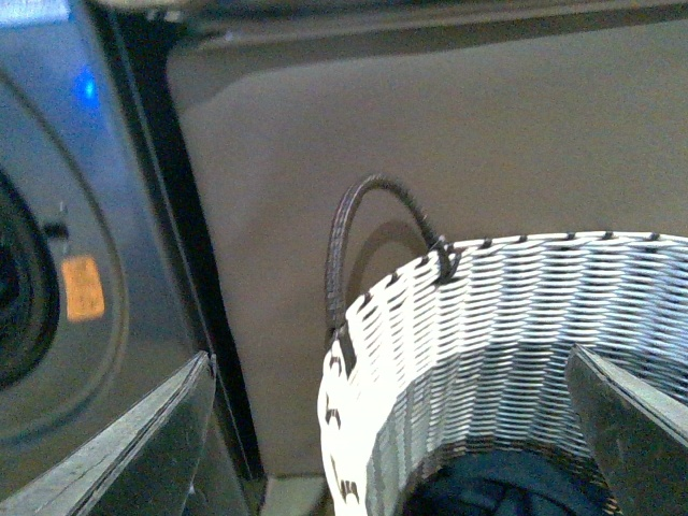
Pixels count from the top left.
Prompt: Say whether the arm needs to shift left or right to align with the white woven basket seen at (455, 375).
Response: right

Prompt: How deep is the white woven basket relative to the fingertips, in the gripper's pointing direction?
Response: approximately 9.4 in

